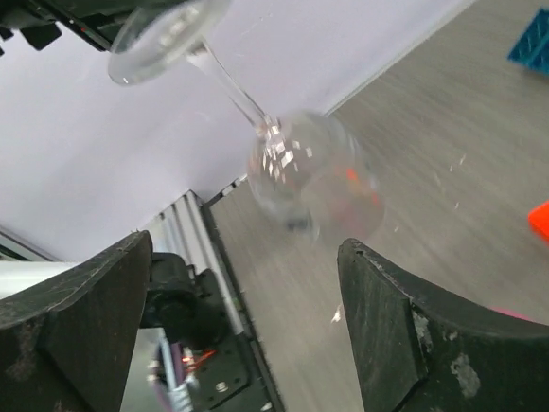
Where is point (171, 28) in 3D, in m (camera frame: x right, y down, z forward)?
(-0.047, -0.081, 0.184)

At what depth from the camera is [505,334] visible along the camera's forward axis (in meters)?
0.06

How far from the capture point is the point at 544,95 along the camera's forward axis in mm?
504

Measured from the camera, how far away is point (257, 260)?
596 millimetres

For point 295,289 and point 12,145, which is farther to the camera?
point 12,145

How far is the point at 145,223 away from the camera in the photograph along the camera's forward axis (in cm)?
79.7

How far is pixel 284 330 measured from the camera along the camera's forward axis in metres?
0.51

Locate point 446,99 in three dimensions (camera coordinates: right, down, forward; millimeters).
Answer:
(239, -148, 582)

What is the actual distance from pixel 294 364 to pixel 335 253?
0.14 metres

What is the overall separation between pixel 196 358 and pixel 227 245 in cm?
18.1

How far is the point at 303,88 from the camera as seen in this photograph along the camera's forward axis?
75.1 centimetres

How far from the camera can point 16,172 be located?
25.54 inches

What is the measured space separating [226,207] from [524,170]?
43.5 cm

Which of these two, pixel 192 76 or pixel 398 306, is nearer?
pixel 398 306

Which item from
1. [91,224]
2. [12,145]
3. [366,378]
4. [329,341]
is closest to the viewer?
[366,378]

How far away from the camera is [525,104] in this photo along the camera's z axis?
0.51 meters

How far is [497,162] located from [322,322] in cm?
27.5

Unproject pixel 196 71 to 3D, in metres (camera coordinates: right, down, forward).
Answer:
(-0.129, -0.221, 0.662)

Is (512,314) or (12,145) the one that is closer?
(512,314)

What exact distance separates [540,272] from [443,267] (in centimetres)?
8.6

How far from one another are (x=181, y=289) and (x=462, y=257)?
0.31m

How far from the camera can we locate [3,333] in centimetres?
6.0

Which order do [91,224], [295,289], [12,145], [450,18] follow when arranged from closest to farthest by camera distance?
[295,289] → [12,145] → [450,18] → [91,224]
